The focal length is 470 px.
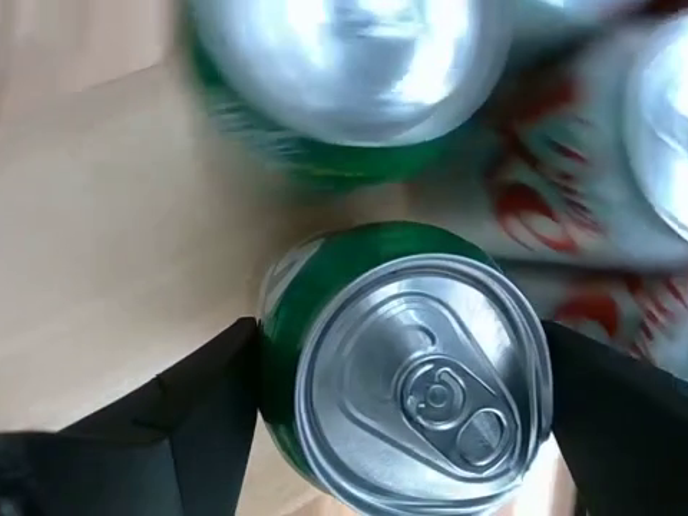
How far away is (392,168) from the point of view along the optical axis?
0.09m

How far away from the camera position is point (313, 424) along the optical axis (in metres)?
0.08

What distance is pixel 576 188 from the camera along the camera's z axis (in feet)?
0.37

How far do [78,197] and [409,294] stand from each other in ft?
0.50

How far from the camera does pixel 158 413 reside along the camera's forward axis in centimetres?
6.3

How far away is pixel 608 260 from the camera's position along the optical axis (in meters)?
0.13

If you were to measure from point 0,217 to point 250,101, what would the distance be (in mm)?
146

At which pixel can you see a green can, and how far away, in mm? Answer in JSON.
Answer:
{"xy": [416, 380], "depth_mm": 83}

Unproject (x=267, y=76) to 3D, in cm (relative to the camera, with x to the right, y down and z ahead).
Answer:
(-1.3, -3.0, 7.8)

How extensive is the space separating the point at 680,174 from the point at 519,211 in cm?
4.3

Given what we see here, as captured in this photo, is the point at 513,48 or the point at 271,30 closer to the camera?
the point at 271,30

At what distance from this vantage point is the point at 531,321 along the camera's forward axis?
8.6 cm

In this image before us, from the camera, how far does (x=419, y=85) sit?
0.08 meters

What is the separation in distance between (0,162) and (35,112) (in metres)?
0.02

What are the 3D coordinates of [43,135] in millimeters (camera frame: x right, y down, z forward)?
(-112, -46, 178)

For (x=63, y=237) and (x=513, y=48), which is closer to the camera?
(x=513, y=48)

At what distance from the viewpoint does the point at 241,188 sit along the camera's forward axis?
0.640 feet

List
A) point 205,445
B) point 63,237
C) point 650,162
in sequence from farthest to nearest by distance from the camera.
point 63,237 > point 650,162 > point 205,445
